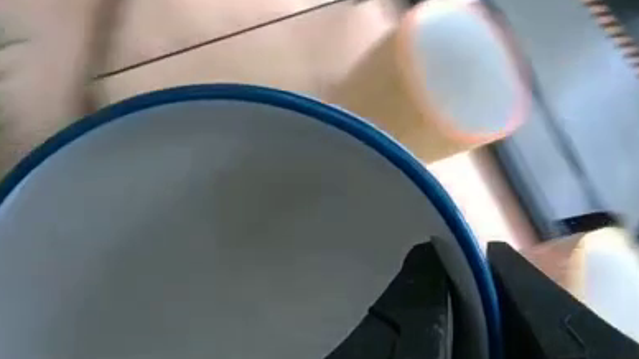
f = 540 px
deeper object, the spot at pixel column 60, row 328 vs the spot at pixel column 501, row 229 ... The spot at pixel column 501, row 229.
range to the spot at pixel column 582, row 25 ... 2.273 m.
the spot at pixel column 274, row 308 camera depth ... 0.121 m.
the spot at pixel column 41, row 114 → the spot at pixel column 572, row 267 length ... 0.314 m.
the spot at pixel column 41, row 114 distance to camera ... 0.330 m.
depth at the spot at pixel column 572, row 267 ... 0.287 m.
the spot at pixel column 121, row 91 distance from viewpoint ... 0.306 m.
